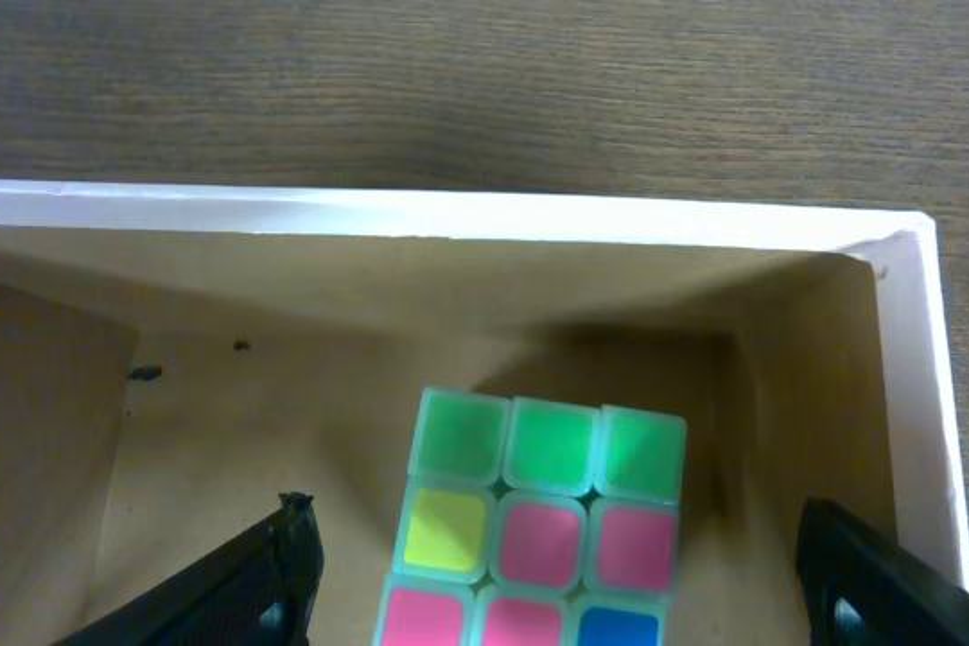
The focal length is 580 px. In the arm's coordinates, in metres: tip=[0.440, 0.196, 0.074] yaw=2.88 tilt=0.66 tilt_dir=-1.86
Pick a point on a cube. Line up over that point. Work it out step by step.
Cube: pixel (551, 449)
Going straight down, the gripper lands at: (541, 519)
Error right in the picture: about 0.002 m
Error up in the picture: about 0.014 m
Picture right, in the arm's axes = (cos(yaw), sin(yaw)) = (cos(2.88), sin(2.88)) = (-0.966, 0.259)
Picture up, in the arm's axes = (-sin(yaw), cos(yaw)) = (-0.259, -0.966)
Move = error right * picture right + error up * picture up = 0.002 * (-0.966, 0.259) + 0.014 * (-0.259, -0.966) = (-0.006, -0.013) m
New position = tip + move = (0.440, 0.196) + (-0.006, -0.013) = (0.434, 0.183) m
Distance to move = sqrt((-0.006)^2 + (-0.013)^2) = 0.014 m
Lined up already (within 0.02 m)? 0.014 < 0.02, so yes
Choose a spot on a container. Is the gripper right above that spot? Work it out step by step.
Container: pixel (750, 293)
Going straight down, the gripper lands at: (541, 519)
Error right in the picture: about 0.044 m
Error up in the picture: about 0.046 m
Picture right, in the arm's axes = (cos(yaw), sin(yaw)) = (cos(2.88), sin(2.88)) = (-0.966, 0.259)
Picture up, in the arm's axes = (-sin(yaw), cos(yaw)) = (-0.259, -0.966)
Move = error right * picture right + error up * picture up = 0.044 * (-0.966, 0.259) + 0.046 * (-0.259, -0.966) = (-0.054, -0.033) m
New position = tip + move = (0.440, 0.196) + (-0.054, -0.033) = (0.386, 0.163) m
Distance to move = sqrt((-0.054)^2 + (-0.033)^2) = 0.063 m
Lined up (within 0.02 m)? 0.063 >= 0.02, so no
